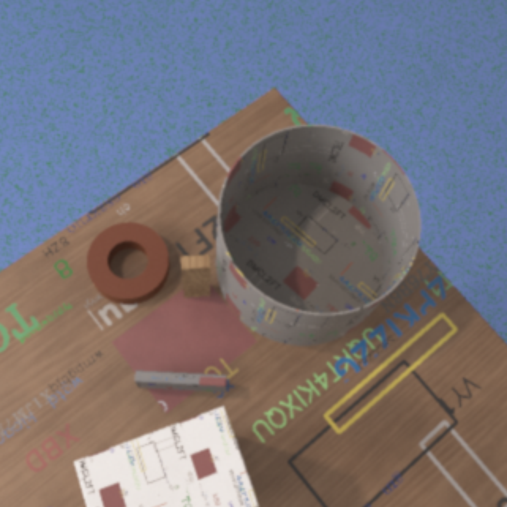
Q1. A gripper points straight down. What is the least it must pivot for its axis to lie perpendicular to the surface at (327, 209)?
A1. 0 degrees

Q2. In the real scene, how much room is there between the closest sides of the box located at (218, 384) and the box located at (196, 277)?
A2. 2.6 inches

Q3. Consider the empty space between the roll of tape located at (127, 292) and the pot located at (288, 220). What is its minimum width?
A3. 1.5 inches

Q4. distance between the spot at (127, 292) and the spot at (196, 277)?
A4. 2.6 inches

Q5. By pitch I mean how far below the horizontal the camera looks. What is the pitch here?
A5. 71 degrees

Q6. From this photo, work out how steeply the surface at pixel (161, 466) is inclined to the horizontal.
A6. 0 degrees

